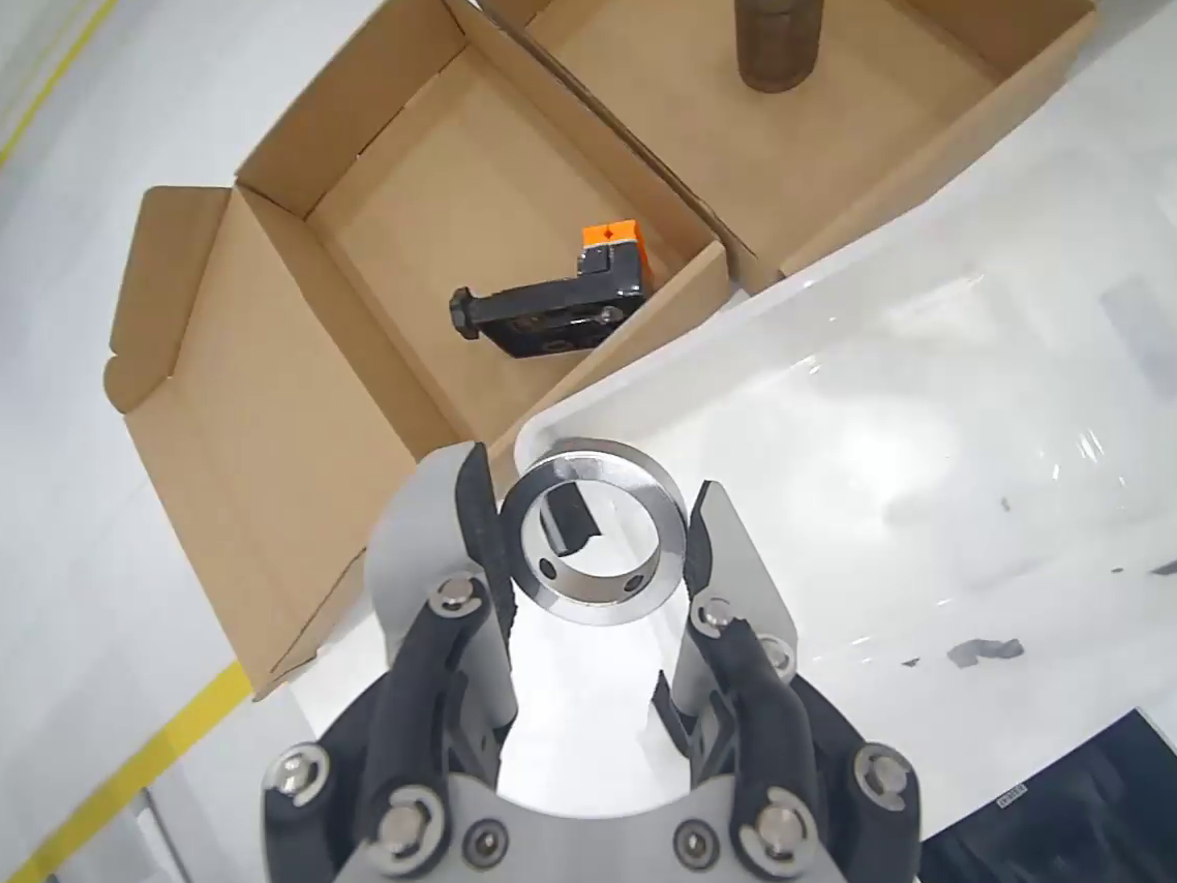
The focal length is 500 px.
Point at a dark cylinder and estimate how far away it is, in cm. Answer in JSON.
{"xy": [776, 19], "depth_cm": 26.1}
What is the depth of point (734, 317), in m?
0.222
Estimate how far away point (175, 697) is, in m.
1.269
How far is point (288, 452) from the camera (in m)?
0.370
